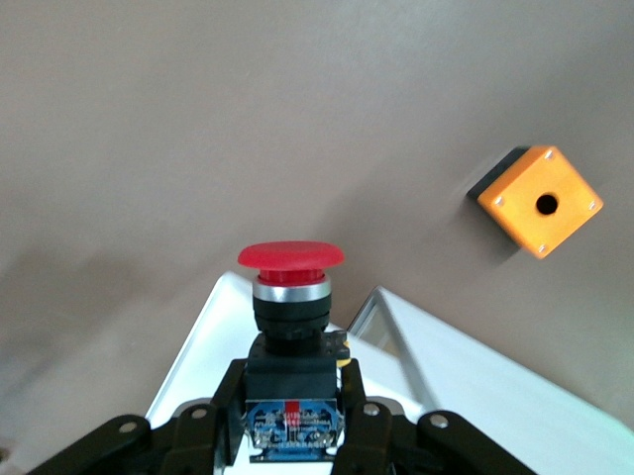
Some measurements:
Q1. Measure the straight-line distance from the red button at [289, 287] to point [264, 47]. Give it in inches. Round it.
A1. 13 inches

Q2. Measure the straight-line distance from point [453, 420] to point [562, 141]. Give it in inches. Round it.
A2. 15 inches

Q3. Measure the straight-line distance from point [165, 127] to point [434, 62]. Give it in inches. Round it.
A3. 11 inches

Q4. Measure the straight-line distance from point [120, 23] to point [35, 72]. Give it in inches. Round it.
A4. 4 inches

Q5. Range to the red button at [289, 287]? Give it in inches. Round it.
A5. 5 inches

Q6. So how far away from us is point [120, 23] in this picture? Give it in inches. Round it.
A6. 15 inches

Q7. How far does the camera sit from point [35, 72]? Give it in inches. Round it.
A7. 15 inches

